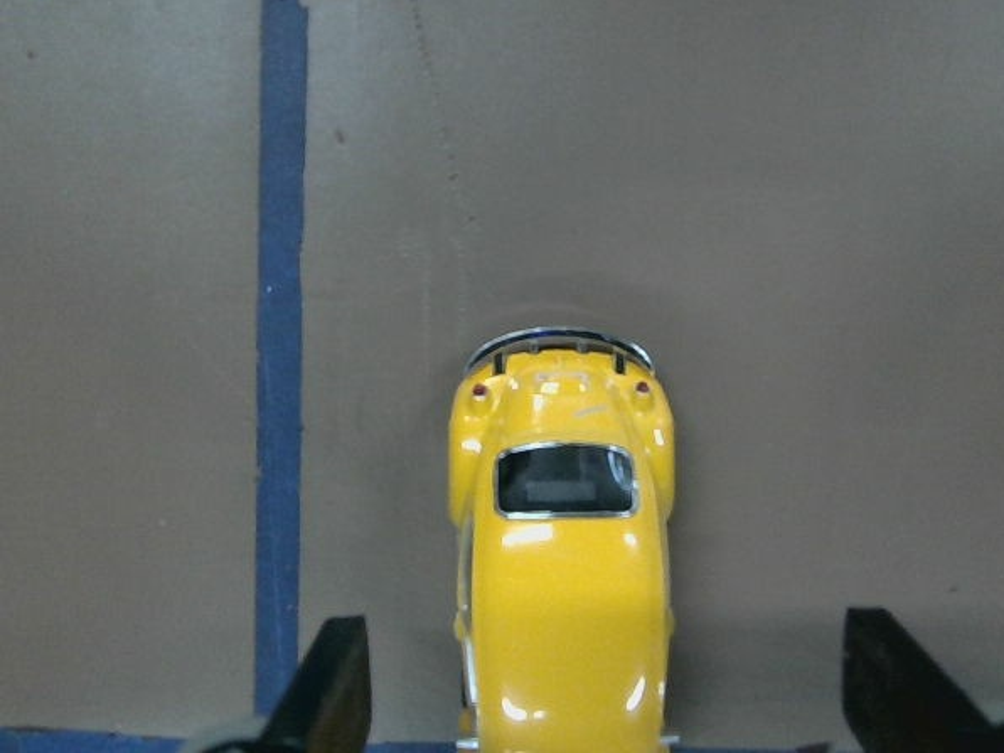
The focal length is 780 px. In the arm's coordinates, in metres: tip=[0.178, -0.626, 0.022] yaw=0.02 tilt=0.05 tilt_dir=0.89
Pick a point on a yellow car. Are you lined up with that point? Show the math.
Yellow car: pixel (560, 425)
Going straight down, the gripper lands at: (601, 636)
Gap right in the image ≈ -0.008 m
Gap up in the image ≈ 0.044 m
Image right, in the arm's axes = (cos(yaw), sin(yaw)) = (cos(0.02), sin(0.02)) = (1.000, 0.020)
Image up, in the arm's axes = (-sin(yaw), cos(yaw)) = (-0.020, 1.000)
Move = gap right × image right + gap up × image up = -0.008 × (1.000, 0.020) + 0.044 × (-0.020, 1.000) = (-0.009, 0.044) m
New position = tip + move = (0.178, -0.626) + (-0.009, 0.044) = (0.169, -0.582) m
Distance to move = √((-0.009)² + 0.044²) = 0.045 m
Lined up (within 0.02 m)? 0.045 ≥ 0.02, so no
